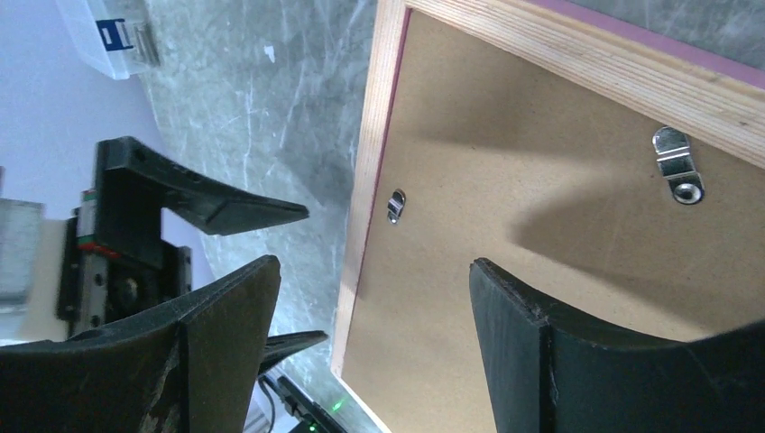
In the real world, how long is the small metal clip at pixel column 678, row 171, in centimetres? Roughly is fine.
It's 2 centimetres long.
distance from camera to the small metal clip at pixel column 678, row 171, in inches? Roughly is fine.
Its depth is about 4 inches.
